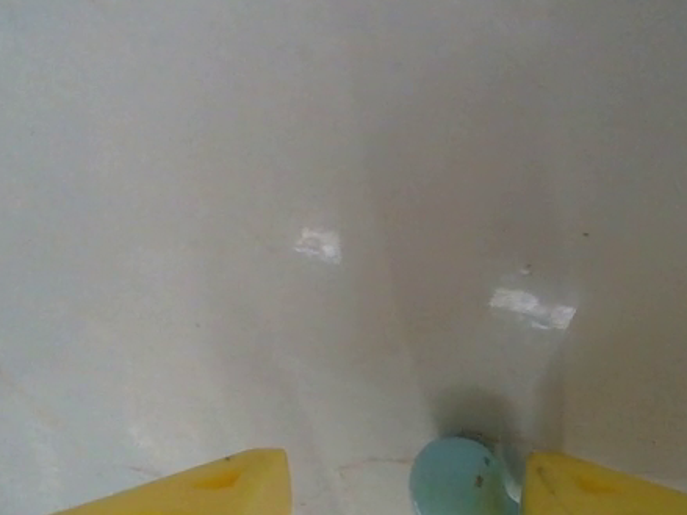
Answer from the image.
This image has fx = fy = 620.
For this photo, is the light blue earbud located at (x=463, y=501) or point (x=327, y=487) closer to the camera? Reply in plain English.
Answer:
I'd say the light blue earbud located at (x=463, y=501).
For the log: distance between point (x=540, y=249) and the light blue earbud located at (x=463, y=501)? Reply in plain English.
Answer:
About 4.1 cm, straight-line.
Not the pixel distance, the real one: how far is point (x=617, y=321) from point (x=388, y=412)? Reply in plain English.
Answer:
The distance is about 4.2 cm.
Looking at this photo, what's the depth of point (x=21, y=13)? Reply in plain English.
Answer:
Point (x=21, y=13) sits about 9.2 cm away.
Estimate depth: point (x=388, y=105). Reply in plain English.
Answer:
7.8 cm from the camera.
